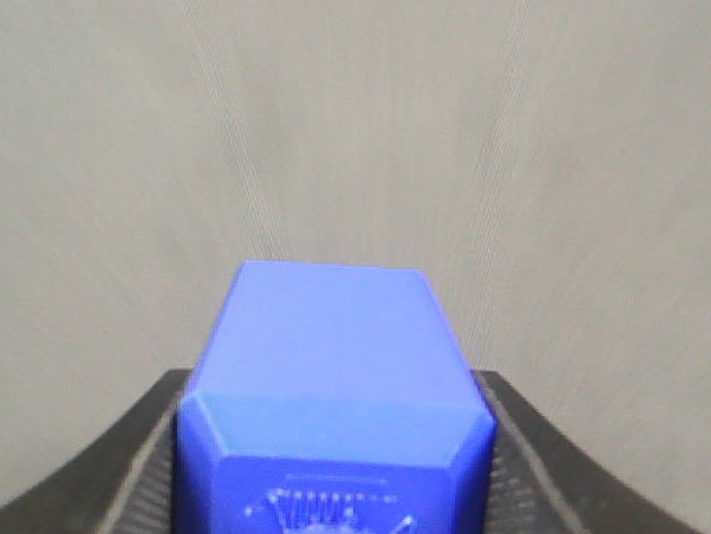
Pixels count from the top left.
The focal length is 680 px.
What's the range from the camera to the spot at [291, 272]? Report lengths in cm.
About 16.4 cm
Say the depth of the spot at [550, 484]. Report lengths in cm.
About 8.5 cm
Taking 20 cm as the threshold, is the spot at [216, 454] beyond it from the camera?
Nope
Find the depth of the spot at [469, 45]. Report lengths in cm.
About 38.6 cm
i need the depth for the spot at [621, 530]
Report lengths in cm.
About 7.7 cm
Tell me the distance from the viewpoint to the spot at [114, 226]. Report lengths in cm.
About 34.2 cm
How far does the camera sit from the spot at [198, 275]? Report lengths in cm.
About 33.7 cm
